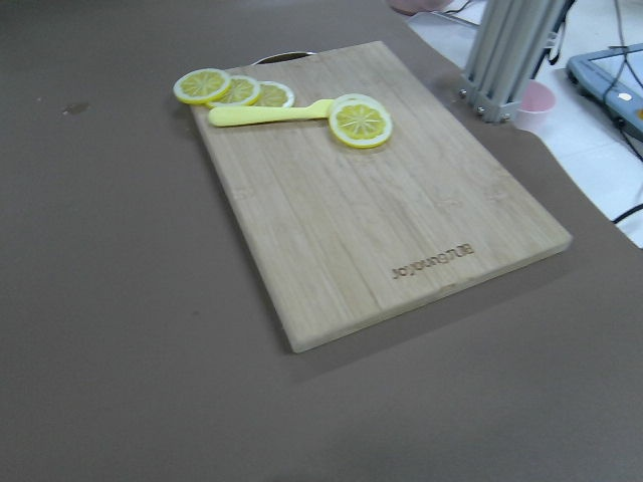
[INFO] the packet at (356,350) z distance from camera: not in view
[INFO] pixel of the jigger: jigger not found
[INFO] can see the wooden cutting board: true
